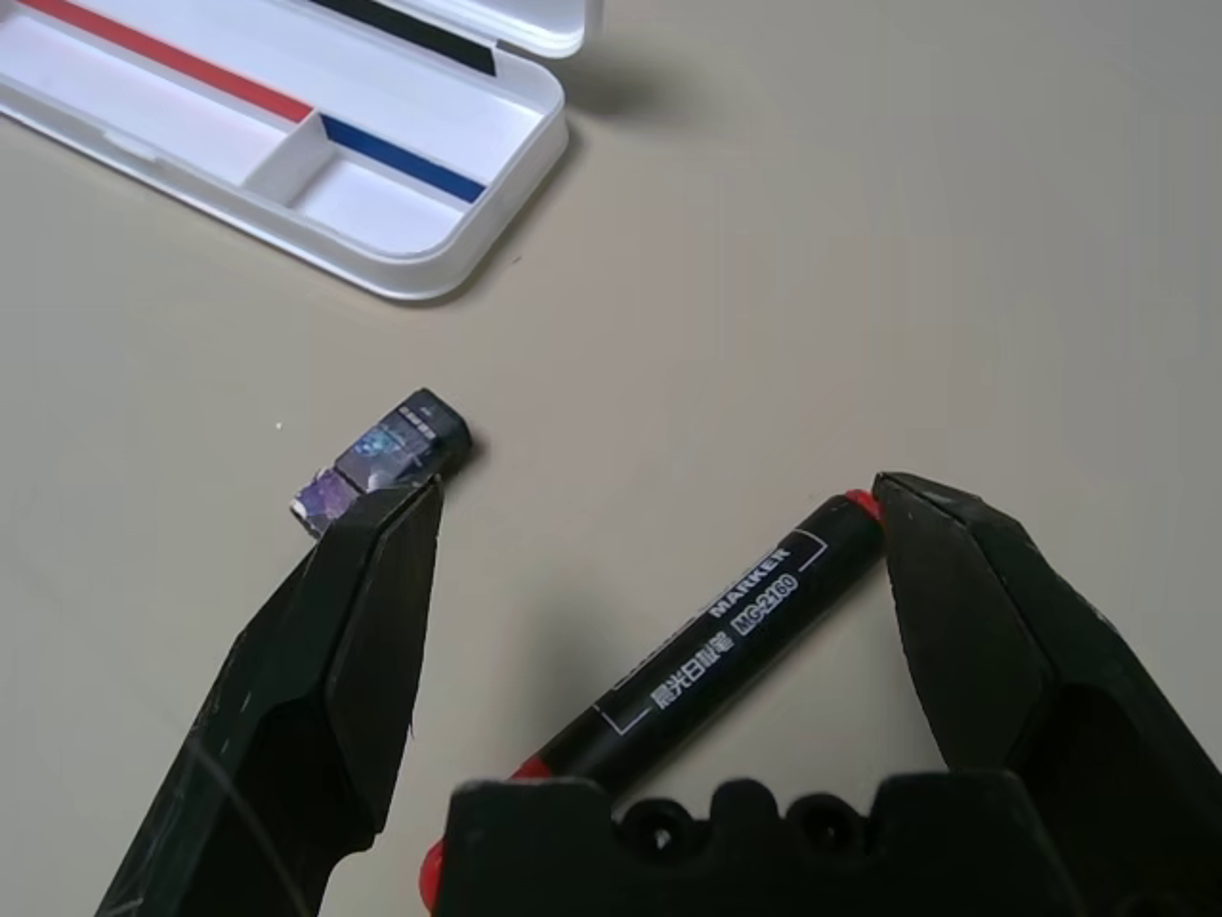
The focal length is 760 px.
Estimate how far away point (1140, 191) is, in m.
0.231
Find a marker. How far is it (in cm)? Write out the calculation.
Location: (709, 650)
Endpoints: (684, 629), (739, 692)
Apparent size = √((739 − 684)² + (692 − 629)²) = 84 px
Real size ≈ 1.7 cm
Depth = focal length × real size ÷ apparent size = 760 × 1.7 ÷ 84 = 15.4 cm
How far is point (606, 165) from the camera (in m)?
0.235
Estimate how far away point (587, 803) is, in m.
0.061
